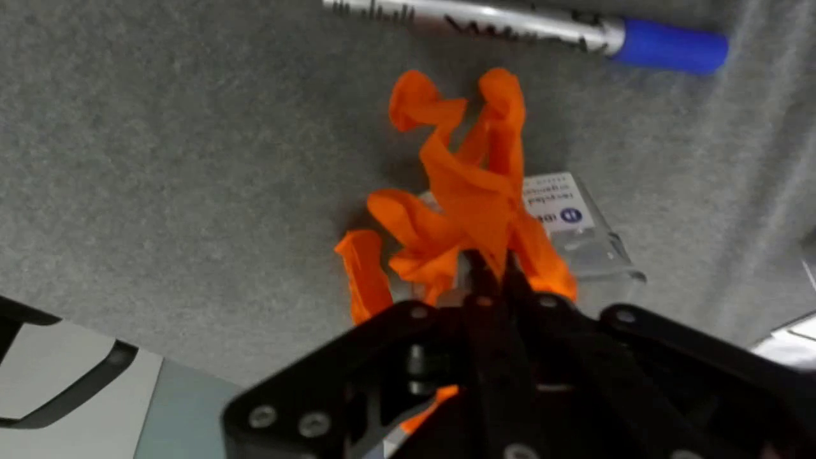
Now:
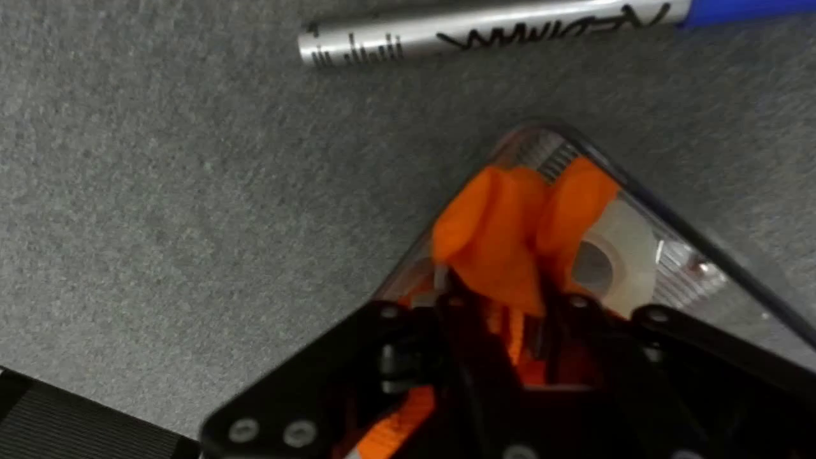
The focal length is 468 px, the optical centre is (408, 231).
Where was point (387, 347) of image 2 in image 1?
on the gripper
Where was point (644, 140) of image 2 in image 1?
[556, 127]
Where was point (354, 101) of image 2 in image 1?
[346, 43]
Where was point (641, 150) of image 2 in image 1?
[551, 134]
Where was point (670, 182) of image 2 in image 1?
[562, 160]
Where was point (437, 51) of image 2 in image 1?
[437, 28]
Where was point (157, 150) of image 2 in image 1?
[121, 37]
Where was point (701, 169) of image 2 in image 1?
[584, 155]
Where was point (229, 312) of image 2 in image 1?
[154, 205]
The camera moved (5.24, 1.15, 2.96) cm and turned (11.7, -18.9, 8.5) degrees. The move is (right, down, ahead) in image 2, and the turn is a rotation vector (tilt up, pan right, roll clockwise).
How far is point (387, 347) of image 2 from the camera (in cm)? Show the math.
Match in image 1: it moves with the camera, so can't triangulate
Estimated depth ≈ 11.2 cm
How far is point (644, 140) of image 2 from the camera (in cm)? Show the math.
Match in image 1: (556, 127)
Lens distortion: small
Corrected for the turn = (556, 127) rotated by (-11.7, 18.9, -8.5) degrees = (731, 179)
Parallax in x = 731 - 644 = 87 px
Pixels from centre = 731 - 408 = 323 px
Depth = (focal length · move right - pixels from centre · move ahead) / parallax = (468 · 5.24 - 323 · 2.96) / 87 = (2452.32 - 956.08) / 87 = 1496.24 / 87 = 17.2 cm
